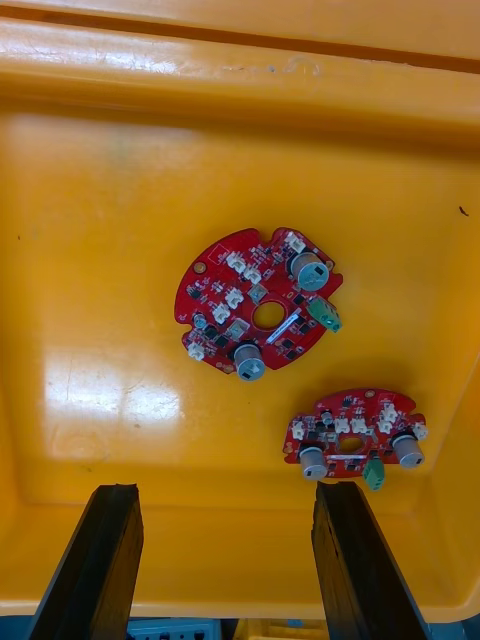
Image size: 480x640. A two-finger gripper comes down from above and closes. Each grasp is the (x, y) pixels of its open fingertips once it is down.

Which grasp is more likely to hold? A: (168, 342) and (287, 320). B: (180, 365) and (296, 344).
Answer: B

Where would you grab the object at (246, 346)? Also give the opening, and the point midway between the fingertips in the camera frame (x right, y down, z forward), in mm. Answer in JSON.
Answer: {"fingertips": [[239, 210], [328, 335]], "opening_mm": 90, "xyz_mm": [31, -18, 216]}

